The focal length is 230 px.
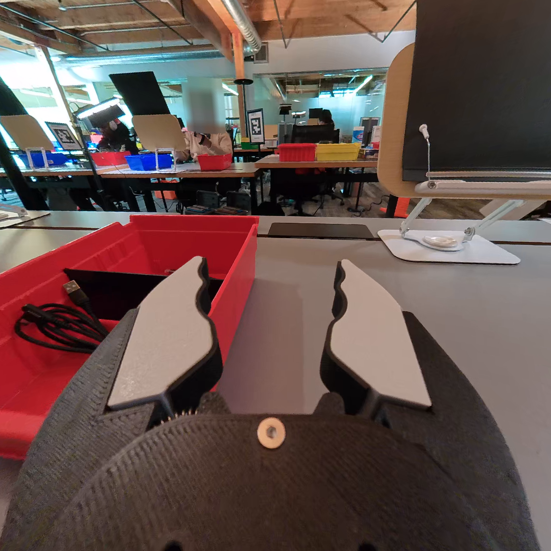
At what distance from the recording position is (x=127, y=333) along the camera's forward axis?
0.079m

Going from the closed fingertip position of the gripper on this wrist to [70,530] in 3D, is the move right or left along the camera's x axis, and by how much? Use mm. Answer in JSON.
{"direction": "left", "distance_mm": 32}

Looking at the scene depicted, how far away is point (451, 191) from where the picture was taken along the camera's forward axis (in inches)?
14.35

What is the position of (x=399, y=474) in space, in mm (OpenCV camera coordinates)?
(24, 38, 44)

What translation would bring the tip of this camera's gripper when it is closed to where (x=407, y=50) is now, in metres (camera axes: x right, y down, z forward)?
(0.211, -0.346, 0.221)

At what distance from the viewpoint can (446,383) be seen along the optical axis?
0.207ft

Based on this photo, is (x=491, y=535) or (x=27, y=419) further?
(x=27, y=419)

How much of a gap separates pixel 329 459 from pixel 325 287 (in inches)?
13.14

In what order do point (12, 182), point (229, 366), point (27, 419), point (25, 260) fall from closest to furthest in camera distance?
point (27, 419), point (229, 366), point (25, 260), point (12, 182)

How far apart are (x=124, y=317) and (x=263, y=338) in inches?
8.15

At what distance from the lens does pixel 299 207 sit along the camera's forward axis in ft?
7.934

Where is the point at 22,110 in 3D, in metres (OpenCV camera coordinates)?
(-1.864, -1.211, 1.702)

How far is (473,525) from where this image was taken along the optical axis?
0.038 metres

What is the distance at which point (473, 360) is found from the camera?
24.8cm

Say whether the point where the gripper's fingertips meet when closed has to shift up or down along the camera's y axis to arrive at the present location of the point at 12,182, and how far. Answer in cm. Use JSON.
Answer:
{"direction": "up", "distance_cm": 38.7}

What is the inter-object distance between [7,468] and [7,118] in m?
2.671

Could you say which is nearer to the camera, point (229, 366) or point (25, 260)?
point (229, 366)

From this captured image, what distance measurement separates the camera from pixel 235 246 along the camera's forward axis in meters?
0.370

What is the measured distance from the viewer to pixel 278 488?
0.139 feet

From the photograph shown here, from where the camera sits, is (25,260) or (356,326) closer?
(356,326)

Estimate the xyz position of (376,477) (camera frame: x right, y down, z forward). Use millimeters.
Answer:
(19, 38, 43)

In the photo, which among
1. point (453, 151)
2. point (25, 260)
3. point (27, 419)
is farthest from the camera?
point (25, 260)

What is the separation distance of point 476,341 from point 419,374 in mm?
286

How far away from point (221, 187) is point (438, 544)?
1936 millimetres

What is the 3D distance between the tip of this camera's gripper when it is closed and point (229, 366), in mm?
155

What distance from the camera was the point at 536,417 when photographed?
0.646ft

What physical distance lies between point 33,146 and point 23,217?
5.970ft
